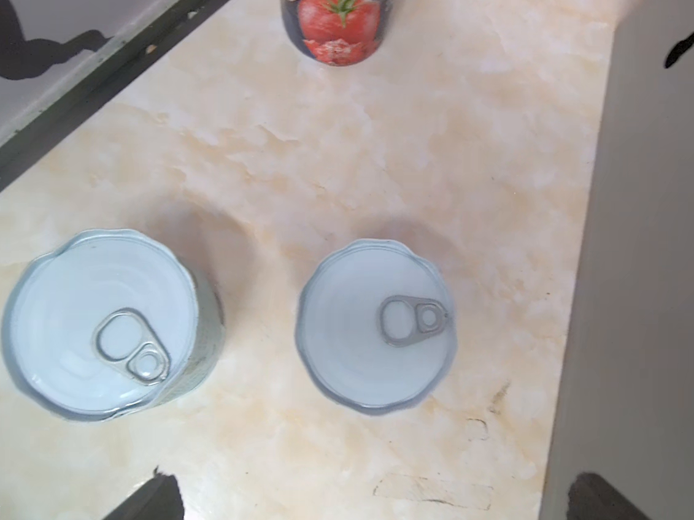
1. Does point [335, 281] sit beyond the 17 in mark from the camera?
nope
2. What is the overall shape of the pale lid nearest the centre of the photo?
Round
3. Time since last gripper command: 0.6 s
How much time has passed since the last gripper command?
The time since the last gripper command is 0.6 s.
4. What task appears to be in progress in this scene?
The gripper appears to be approaching a group of cans, possibly to pick one up.
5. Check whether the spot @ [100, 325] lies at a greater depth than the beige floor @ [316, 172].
nope
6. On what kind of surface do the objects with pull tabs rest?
They rest on a beige surface with a marbled pattern.
